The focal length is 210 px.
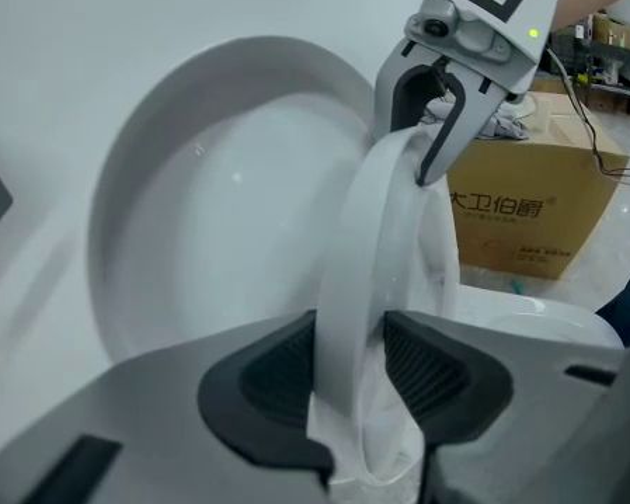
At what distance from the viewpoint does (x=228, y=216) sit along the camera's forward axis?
0.124 meters

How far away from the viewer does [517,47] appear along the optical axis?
5.5cm

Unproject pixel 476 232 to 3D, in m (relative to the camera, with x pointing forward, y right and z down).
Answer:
(0.671, 0.619, -0.056)

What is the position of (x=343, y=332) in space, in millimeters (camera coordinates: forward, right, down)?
(82, 10, 32)

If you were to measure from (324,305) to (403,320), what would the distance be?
0.034 metres

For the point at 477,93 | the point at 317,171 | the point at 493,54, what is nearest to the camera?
the point at 493,54

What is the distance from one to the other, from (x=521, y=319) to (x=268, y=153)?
0.589 metres

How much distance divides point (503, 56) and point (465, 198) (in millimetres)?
665

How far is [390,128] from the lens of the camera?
0.147m

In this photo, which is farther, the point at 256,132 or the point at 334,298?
the point at 256,132

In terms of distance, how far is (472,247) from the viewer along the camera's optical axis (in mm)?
742

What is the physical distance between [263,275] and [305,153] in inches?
4.03

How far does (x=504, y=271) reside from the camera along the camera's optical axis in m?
0.729

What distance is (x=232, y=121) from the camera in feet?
0.373

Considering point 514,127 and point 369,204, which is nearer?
point 369,204

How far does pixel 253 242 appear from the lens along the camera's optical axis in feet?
0.451

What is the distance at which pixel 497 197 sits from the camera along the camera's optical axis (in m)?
0.514

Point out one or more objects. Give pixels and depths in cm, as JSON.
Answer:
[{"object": "cardboard box", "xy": [529, 212], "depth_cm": 47.4}]
